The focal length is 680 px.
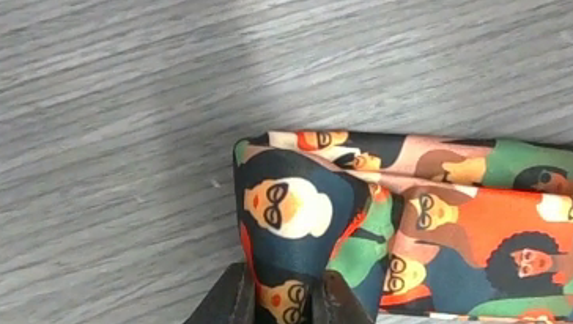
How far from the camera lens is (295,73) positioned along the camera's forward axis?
163mm

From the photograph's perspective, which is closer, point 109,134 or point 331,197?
point 331,197

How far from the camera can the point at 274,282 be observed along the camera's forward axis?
126mm

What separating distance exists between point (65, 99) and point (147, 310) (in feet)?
0.176

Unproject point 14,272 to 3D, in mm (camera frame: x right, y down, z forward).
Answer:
(-64, 26, 159)

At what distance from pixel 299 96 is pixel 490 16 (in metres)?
0.051

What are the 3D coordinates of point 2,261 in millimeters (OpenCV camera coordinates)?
(-67, 24, 159)

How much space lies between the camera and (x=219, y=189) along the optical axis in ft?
0.539

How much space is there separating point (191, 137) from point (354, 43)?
0.045 meters

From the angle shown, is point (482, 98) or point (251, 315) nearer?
point (251, 315)

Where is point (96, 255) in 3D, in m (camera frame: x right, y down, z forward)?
(-0.045, 0.022, 0.162)

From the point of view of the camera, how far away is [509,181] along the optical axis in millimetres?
169

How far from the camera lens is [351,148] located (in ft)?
0.541

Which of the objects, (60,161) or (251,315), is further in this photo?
(60,161)

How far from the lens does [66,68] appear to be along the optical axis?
0.510 ft

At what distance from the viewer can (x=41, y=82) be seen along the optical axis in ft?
0.509

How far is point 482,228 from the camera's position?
162 mm

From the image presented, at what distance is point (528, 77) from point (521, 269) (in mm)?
48

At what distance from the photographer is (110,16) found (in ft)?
0.510

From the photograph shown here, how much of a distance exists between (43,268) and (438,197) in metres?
0.095

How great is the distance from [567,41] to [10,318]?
0.502ft
